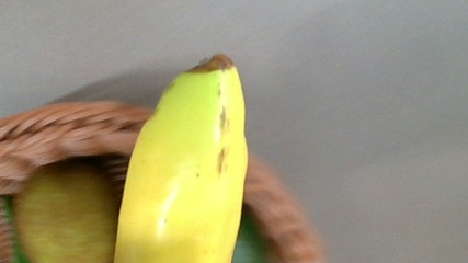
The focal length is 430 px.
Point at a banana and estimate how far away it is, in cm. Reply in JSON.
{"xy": [185, 178], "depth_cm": 13.4}
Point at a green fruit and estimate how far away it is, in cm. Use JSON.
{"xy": [66, 205], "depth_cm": 22.0}
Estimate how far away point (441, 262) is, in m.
0.306
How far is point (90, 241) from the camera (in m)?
0.228
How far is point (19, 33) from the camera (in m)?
0.248
